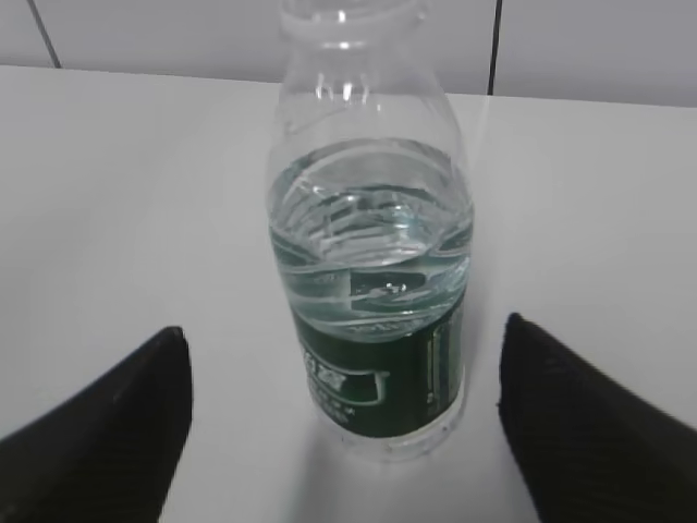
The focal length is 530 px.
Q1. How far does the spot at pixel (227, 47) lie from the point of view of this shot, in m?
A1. Approximately 0.44 metres.

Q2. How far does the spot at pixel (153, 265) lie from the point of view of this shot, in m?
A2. Approximately 0.30 metres.

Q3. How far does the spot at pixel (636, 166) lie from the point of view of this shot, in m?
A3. Approximately 0.32 metres.

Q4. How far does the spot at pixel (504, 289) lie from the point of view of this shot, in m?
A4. Approximately 0.26 metres.

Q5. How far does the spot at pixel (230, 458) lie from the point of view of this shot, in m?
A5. Approximately 0.21 metres.

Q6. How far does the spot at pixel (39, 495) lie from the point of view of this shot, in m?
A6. Approximately 0.06 metres.

